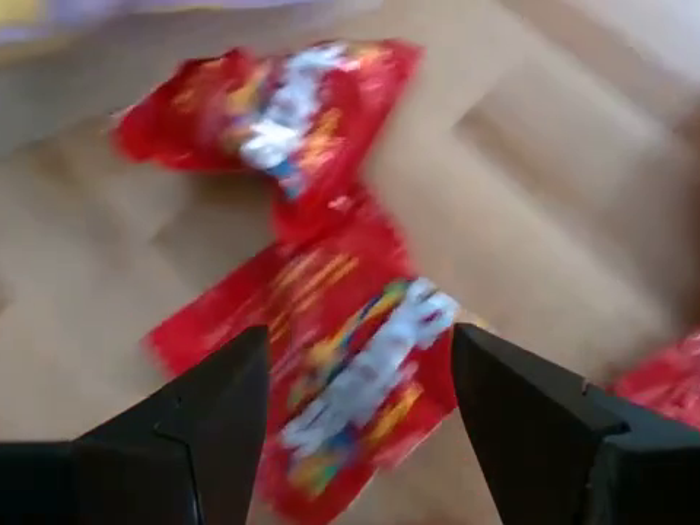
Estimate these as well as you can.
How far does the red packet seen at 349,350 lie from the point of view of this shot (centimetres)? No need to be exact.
12
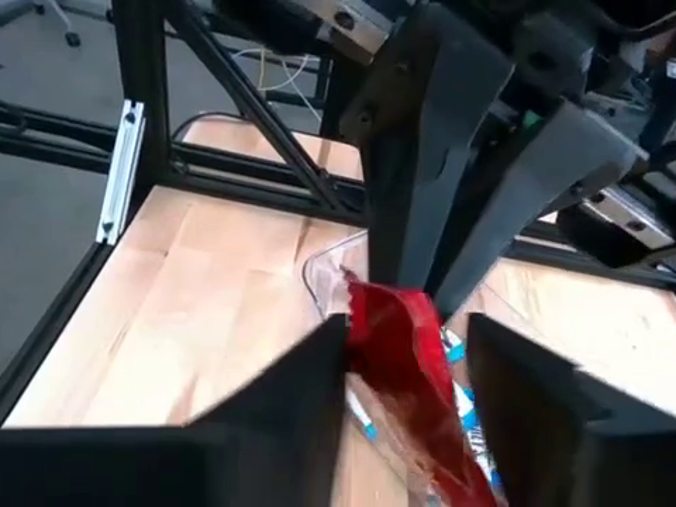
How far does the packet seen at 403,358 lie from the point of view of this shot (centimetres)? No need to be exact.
9
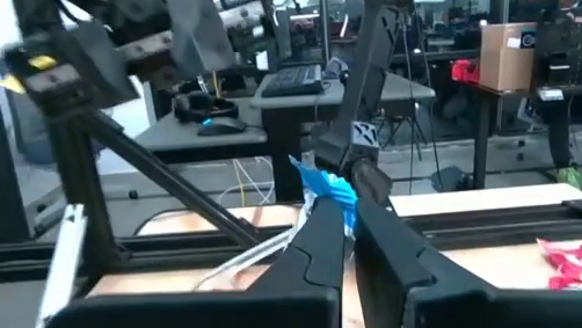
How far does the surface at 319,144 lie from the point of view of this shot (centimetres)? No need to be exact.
50
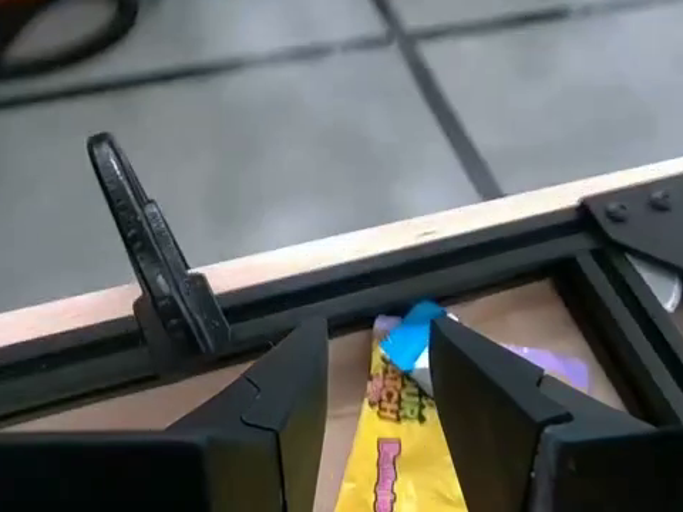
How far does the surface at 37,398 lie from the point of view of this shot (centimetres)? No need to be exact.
14
